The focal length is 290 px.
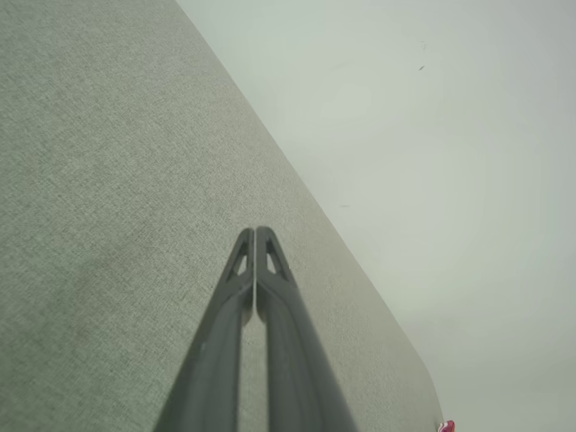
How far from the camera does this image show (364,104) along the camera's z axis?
574 mm

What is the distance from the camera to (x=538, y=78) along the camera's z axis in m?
0.54

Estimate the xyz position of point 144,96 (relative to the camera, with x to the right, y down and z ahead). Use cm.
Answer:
(-11.9, -10.1, 23.4)

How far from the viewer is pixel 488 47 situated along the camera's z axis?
522 millimetres

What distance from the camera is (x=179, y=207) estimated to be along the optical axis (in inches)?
8.30

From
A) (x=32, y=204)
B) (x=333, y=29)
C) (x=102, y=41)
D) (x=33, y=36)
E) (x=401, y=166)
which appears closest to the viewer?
(x=32, y=204)

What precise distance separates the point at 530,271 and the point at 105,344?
0.89 m

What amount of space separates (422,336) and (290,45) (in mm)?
835

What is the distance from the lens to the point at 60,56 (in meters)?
0.18

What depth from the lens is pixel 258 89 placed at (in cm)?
57.0

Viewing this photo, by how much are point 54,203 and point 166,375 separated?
0.370 ft

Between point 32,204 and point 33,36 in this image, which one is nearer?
point 32,204

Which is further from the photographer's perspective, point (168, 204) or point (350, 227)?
point (350, 227)

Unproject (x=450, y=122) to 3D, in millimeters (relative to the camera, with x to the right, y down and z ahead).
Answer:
(302, -174, 583)

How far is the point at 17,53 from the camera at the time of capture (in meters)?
0.15

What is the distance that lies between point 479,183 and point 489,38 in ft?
0.87

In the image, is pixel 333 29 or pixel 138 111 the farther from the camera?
pixel 333 29

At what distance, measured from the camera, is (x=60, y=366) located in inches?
4.49

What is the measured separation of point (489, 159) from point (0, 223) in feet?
2.39

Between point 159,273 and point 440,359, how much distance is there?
100.3 centimetres

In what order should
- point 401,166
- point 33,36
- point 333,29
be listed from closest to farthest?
point 33,36, point 333,29, point 401,166

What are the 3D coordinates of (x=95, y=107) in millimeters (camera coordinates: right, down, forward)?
(-131, -75, 185)

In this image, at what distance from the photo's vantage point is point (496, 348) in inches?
33.27
